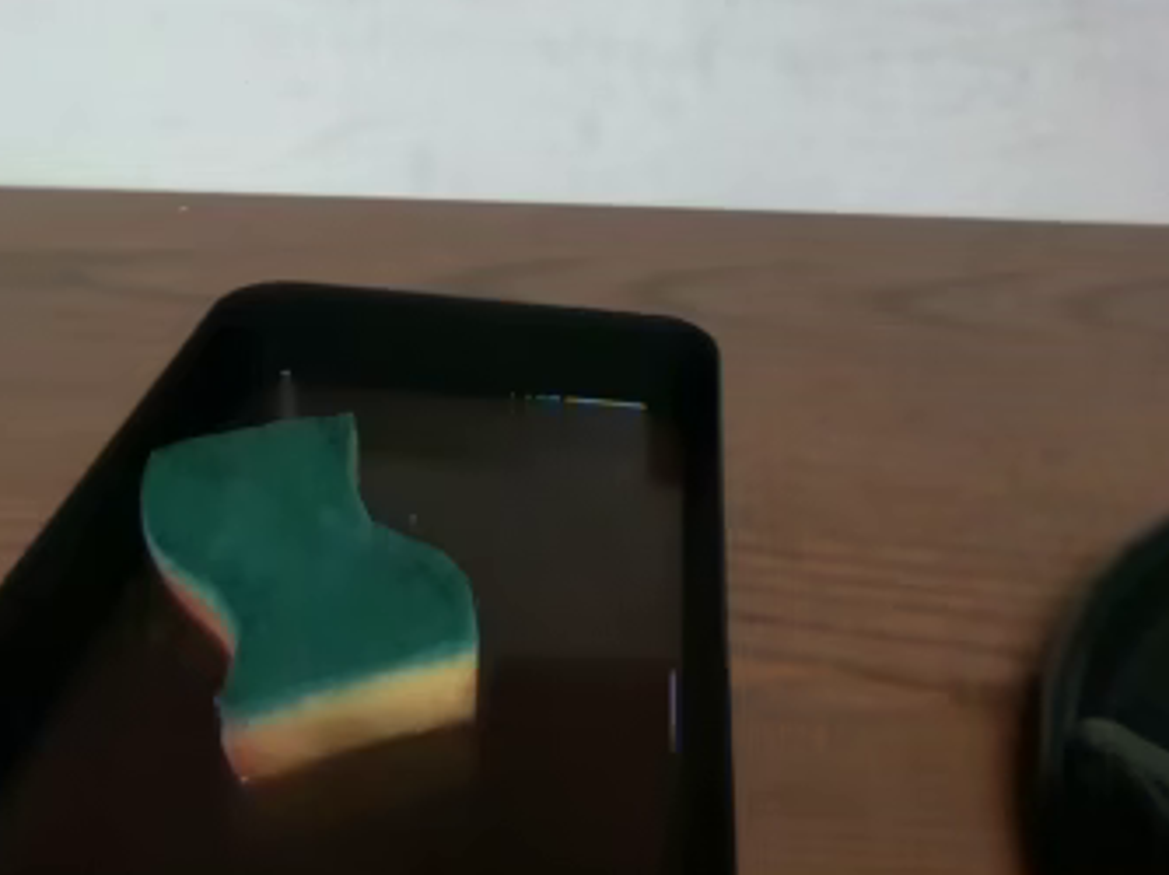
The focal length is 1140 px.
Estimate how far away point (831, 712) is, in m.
0.317
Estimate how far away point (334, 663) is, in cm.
28.6
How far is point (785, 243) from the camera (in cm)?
57.5
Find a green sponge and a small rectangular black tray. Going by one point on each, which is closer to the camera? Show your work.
Green sponge: pixel (334, 603), depth ≈ 30.5 cm
Small rectangular black tray: pixel (505, 869), depth ≈ 26.8 cm
Compare the depths: 26.8 < 30.5
Answer: small rectangular black tray
